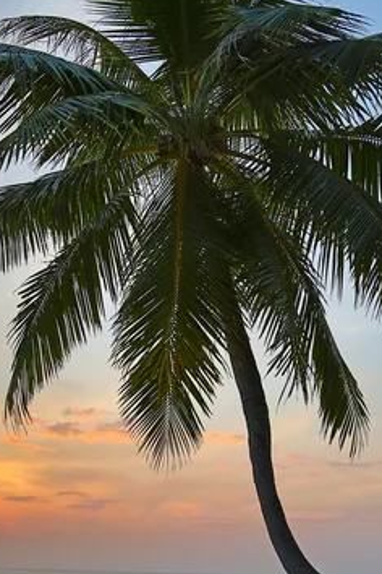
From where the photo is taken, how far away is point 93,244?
8070 mm

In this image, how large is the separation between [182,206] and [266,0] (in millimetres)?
2204

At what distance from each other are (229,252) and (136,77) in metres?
1.99

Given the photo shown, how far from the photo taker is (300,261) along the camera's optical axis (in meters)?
8.08

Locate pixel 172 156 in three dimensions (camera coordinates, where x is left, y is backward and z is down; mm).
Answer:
(146, -7923, -1024)

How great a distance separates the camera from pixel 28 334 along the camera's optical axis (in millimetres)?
7942

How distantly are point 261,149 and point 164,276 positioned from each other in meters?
1.35

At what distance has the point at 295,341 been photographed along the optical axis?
7426 millimetres

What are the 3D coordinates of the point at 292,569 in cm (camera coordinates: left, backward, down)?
(-70, -706, 197)

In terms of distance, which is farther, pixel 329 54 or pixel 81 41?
pixel 81 41

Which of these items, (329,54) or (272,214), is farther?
(272,214)

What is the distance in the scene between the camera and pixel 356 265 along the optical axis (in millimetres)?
7707

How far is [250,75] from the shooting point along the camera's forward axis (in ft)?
24.7

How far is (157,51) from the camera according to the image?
8.60 metres

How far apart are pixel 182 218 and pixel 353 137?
1.59 m

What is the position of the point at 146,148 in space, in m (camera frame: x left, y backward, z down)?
(0.35, -7.85, -1.08)

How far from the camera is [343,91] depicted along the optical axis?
7.44 m

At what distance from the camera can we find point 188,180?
7.84 meters

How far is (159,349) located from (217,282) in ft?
2.15

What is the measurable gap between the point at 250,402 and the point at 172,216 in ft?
5.01
